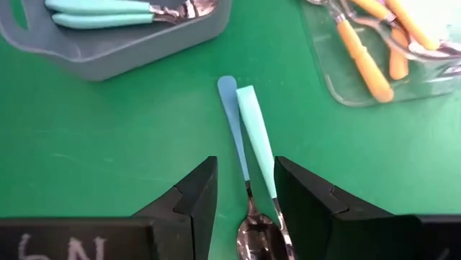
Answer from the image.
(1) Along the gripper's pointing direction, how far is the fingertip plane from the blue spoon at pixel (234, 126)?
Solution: 12.9 cm
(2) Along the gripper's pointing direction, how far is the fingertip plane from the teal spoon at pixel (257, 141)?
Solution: 11.2 cm
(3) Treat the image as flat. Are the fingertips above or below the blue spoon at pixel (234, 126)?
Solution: Below
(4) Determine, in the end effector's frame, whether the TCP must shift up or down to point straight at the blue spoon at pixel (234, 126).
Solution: Down
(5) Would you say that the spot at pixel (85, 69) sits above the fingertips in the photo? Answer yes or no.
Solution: Yes
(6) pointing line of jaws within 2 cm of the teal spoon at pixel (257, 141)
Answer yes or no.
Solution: No
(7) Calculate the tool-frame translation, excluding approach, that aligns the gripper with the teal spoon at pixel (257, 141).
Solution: 1.7 cm to the right, 3.5 cm down
